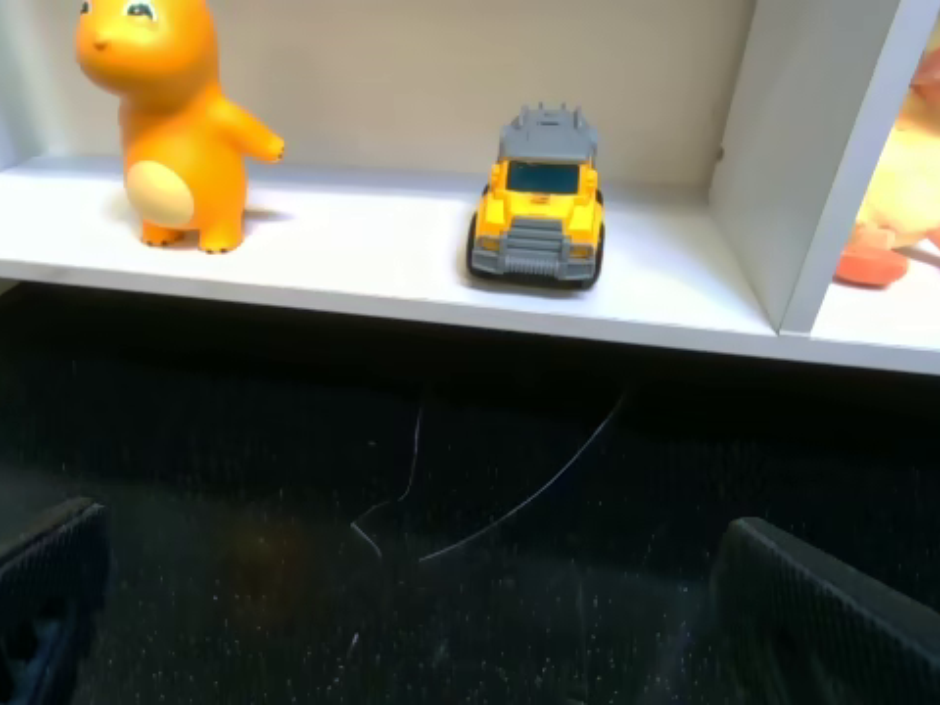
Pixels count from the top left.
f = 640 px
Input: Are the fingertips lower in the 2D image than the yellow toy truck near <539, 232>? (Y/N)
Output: Y.
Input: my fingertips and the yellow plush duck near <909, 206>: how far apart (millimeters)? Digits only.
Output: 340
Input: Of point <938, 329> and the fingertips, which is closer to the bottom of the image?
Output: The fingertips.
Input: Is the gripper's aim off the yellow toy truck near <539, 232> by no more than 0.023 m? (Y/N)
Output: N.
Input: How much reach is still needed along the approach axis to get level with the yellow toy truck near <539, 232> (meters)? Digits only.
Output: 0.208
